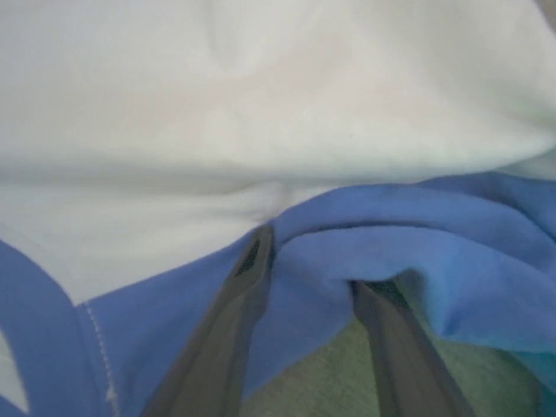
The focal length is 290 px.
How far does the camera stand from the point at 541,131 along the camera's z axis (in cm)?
7.1

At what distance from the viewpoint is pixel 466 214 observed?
0.295 ft

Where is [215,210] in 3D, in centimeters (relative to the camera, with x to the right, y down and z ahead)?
(-2.1, 0.1, 10.3)

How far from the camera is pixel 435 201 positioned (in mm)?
91

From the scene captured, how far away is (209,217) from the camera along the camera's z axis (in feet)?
0.337

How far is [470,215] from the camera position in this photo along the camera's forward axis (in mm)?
90

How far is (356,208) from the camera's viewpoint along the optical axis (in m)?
0.095

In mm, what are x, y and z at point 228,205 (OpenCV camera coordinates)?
(-17, -1, 102)

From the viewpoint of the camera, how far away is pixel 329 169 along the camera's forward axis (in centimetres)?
8.8

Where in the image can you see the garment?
(273, 103)

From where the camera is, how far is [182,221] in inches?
4.06
